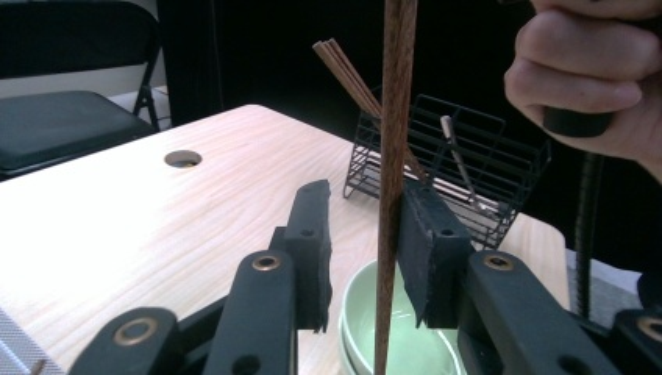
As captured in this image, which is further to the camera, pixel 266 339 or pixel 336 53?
pixel 336 53

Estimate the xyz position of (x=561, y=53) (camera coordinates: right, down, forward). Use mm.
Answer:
(89, -52, 130)

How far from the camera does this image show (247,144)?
0.550 metres

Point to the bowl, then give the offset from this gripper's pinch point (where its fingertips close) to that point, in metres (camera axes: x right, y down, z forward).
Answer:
[355,311], offset (0.007, 0.083, 0.131)

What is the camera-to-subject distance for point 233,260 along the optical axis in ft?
1.136

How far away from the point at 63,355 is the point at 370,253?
11.23 inches

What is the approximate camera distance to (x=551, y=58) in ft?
0.436

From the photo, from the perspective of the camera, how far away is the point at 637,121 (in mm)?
145

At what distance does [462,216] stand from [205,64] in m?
1.368

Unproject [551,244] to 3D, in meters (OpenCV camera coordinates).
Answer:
(0.313, 0.081, 0.477)

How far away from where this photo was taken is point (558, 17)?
127 mm

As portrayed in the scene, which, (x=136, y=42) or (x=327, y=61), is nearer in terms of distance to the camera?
(x=327, y=61)

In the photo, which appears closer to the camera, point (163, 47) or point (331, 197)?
point (331, 197)

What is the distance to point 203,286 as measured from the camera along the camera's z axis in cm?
31.3

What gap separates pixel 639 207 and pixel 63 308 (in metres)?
1.546

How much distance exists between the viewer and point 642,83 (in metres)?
0.143

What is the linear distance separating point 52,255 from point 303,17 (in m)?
1.178

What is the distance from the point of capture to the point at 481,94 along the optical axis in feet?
3.405

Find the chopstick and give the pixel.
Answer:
[395,157]
